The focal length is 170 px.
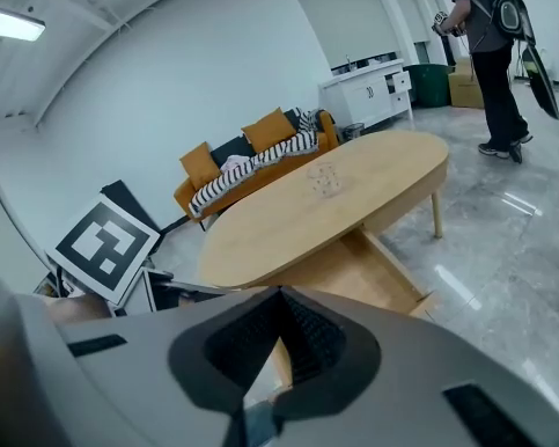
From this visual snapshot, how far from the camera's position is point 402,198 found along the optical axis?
16.74 inches

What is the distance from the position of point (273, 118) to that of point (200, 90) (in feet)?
3.019

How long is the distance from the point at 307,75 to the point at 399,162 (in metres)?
2.003

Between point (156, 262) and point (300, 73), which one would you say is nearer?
point (300, 73)

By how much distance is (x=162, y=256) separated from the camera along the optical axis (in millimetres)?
1953

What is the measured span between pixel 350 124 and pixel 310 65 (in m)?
0.920

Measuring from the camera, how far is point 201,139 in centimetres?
185.6

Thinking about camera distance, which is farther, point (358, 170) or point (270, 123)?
point (270, 123)

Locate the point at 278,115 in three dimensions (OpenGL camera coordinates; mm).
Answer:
(-18, 1226, -1754)

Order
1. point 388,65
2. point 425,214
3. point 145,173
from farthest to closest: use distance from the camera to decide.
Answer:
point 145,173 > point 388,65 > point 425,214

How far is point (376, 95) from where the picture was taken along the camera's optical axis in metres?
1.513

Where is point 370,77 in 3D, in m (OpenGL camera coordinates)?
(1.021, 1.591, -1.392)

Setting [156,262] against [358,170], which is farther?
[156,262]

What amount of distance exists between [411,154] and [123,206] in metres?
2.728

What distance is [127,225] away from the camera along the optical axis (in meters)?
0.115

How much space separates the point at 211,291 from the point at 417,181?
516mm

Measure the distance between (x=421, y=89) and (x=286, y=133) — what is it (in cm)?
218.2

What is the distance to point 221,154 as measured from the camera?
6.329ft

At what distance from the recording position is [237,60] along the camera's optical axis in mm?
1453

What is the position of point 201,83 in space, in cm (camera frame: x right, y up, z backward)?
(-89.9, 155.3, -151.6)

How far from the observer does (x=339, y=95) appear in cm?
153.9

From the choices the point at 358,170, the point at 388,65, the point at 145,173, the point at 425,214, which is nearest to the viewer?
the point at 358,170

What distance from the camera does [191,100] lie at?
1.588 meters
